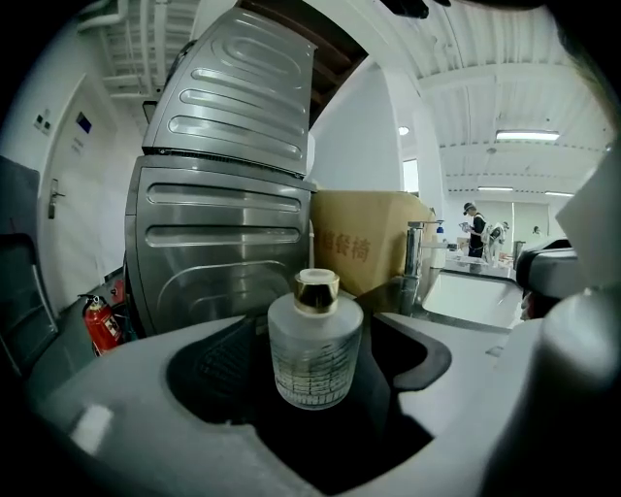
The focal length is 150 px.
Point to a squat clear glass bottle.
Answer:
[315, 349]

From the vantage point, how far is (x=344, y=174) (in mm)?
1260

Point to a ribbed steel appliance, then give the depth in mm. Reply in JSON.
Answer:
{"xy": [233, 194], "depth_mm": 332}

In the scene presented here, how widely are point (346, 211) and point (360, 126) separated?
1.103 m

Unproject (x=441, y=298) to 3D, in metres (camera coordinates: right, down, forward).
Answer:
(0.307, 0.124, 0.270)

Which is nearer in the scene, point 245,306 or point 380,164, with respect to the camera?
point 245,306

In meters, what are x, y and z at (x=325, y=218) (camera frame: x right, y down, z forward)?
(0.061, -0.131, 0.690)

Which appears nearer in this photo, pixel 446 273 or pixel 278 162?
pixel 278 162

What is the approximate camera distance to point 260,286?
0.411m

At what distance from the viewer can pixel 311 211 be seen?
77.7 cm

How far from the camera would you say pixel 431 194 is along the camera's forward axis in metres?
1.359

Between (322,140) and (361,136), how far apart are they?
50.6 cm

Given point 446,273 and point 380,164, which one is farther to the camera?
point 380,164

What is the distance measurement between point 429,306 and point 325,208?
570 mm

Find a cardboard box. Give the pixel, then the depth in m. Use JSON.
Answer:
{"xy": [369, 248], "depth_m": 0.530}

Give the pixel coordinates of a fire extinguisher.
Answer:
(100, 325)

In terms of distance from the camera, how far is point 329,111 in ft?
4.319

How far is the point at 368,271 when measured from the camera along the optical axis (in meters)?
0.536

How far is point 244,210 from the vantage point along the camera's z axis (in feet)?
1.167

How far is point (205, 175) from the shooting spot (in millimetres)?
280

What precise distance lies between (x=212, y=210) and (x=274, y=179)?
19.1 cm
